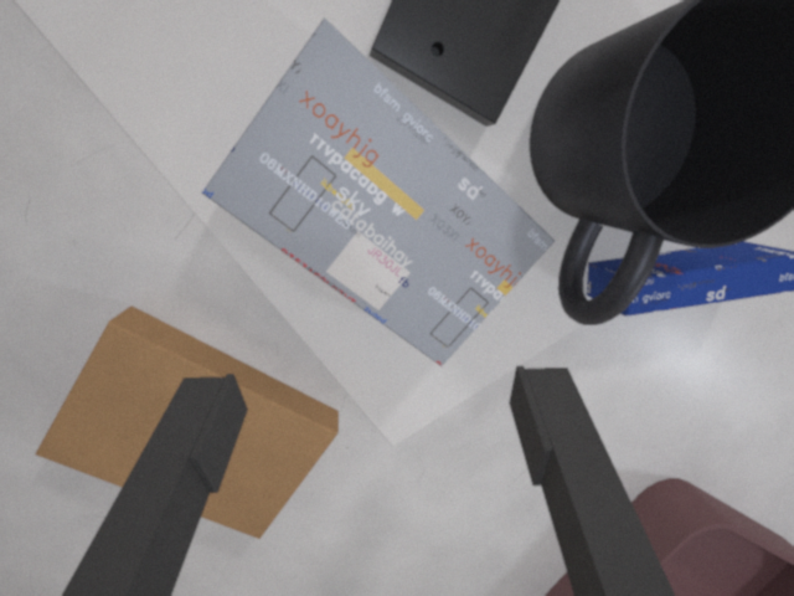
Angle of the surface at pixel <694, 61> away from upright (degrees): 0
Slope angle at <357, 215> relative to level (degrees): 0
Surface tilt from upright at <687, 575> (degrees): 90
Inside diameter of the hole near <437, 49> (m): 0.005
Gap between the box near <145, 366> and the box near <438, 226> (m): 0.057
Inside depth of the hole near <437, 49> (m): 0.007
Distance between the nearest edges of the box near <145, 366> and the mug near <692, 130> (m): 0.111
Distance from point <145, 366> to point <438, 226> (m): 0.127
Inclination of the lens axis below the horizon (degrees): 70
